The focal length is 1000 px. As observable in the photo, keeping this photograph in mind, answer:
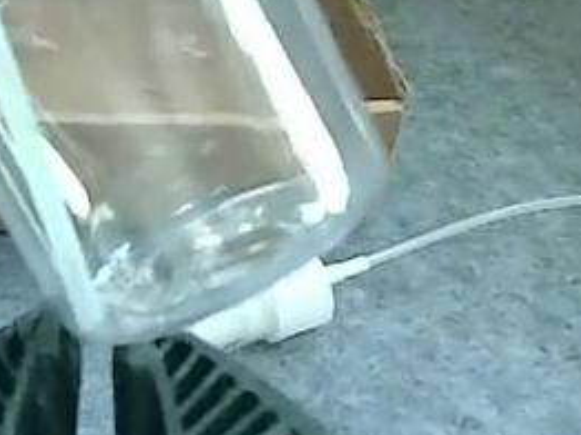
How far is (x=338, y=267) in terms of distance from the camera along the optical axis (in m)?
0.29

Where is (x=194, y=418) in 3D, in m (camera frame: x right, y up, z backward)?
(-0.010, -0.021, -0.108)

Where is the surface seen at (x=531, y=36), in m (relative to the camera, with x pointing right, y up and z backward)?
(0.095, 0.072, -0.405)

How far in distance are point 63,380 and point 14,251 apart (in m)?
0.17

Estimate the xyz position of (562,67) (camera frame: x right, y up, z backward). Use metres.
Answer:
(0.102, 0.057, -0.391)

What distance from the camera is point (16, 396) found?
0.349 ft

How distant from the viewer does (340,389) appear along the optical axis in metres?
0.26

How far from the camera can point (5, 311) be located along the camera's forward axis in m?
0.26

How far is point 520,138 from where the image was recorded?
35.3 cm

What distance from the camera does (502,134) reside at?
35.2 cm

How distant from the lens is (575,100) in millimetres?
374

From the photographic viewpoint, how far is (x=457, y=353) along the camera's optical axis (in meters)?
0.27

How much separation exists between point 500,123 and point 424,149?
0.03m

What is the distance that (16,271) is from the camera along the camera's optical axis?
276 mm
